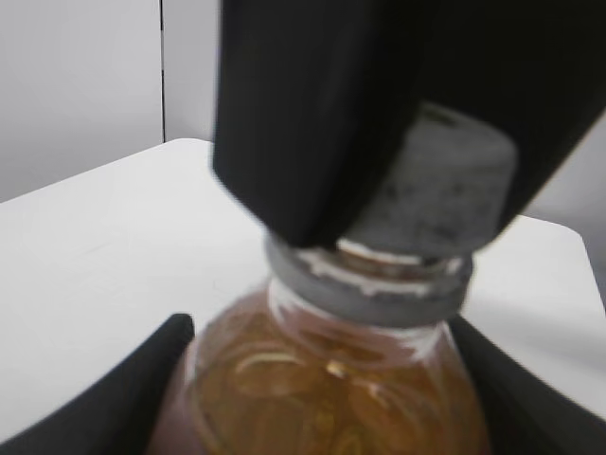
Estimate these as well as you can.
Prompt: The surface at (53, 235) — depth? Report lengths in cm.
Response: 42.1 cm

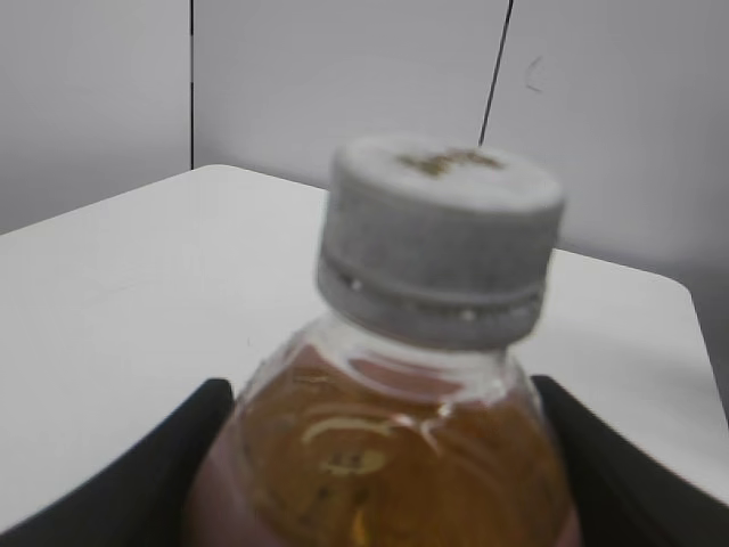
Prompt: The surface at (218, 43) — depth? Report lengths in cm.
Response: 68.8 cm

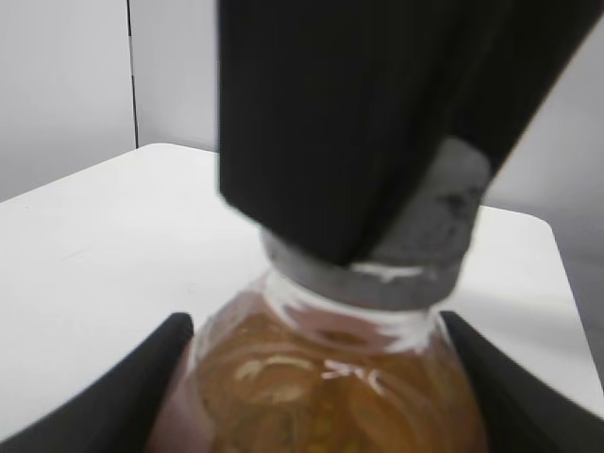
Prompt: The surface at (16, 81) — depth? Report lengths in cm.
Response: 56.3 cm

